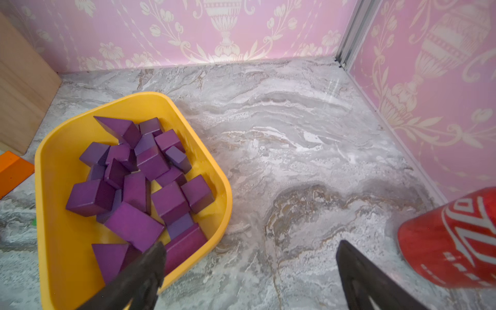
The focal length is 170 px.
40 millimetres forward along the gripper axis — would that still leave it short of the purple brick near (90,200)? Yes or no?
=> yes
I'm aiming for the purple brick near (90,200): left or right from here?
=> left
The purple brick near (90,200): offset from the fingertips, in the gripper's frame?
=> 174 millimetres to the left, 42 millimetres down, 84 millimetres forward
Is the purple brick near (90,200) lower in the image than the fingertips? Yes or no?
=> no
